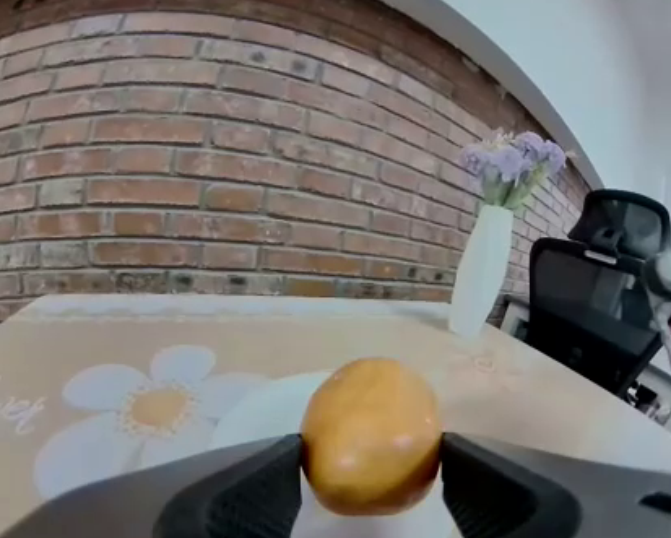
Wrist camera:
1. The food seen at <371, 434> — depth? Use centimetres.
7.2cm
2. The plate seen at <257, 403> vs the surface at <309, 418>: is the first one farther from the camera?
Yep
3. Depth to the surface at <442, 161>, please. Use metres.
0.634m
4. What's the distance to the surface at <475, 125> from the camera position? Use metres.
0.640m
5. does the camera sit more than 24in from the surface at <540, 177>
Nope
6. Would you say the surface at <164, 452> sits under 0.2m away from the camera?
Yep
